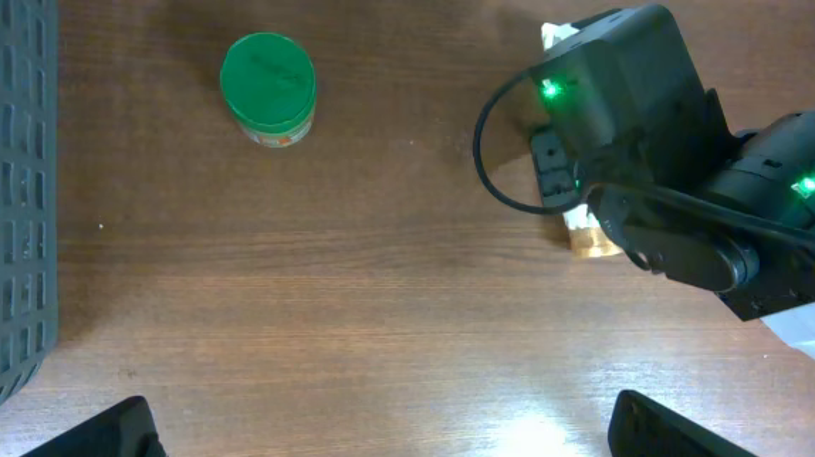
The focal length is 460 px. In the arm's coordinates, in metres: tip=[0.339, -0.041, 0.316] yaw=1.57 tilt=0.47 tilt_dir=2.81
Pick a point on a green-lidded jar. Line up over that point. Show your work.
Green-lidded jar: pixel (266, 71)
Spot straight below the gripper: (325, 289)
Gap right in the picture ≈ -0.046 m
Gap up in the picture ≈ 0.160 m
Picture right, in the arm's axes = (cos(yaw), sin(yaw)) = (cos(1.57), sin(1.57)) = (0.001, 1.000)
Picture up, in the arm's axes = (-sin(yaw), cos(yaw)) = (-1.000, 0.001)
Move = gap right × picture right + gap up × picture up = -0.046 × (0.001, 1.000) + 0.160 × (-1.000, 0.001) = (-0.160, -0.046) m
Goal = tip + move = (0.339, -0.041) + (-0.160, -0.046) = (0.179, -0.087) m
Distance to move = √((-0.160)² + (-0.046)²) = 0.166 m
Lined up already (within 0.02 m)? 0.166 ≥ 0.02, so no
